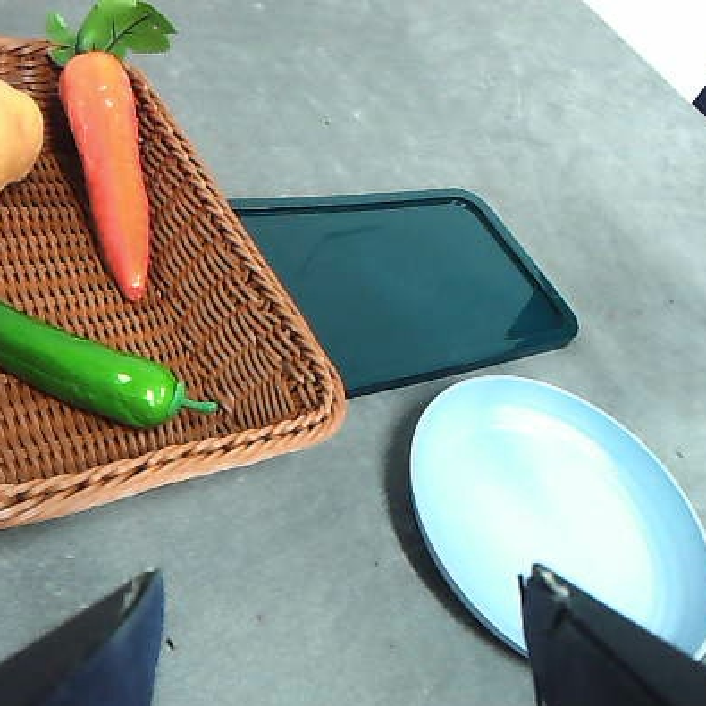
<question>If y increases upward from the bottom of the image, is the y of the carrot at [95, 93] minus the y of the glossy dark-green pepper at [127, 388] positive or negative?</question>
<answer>Positive</answer>
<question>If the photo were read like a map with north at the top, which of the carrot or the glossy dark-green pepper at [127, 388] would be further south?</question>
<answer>The glossy dark-green pepper</answer>
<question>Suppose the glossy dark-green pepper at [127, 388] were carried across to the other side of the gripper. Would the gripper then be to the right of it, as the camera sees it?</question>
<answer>No</answer>
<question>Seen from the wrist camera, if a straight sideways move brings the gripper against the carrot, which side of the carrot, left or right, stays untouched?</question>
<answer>Left</answer>
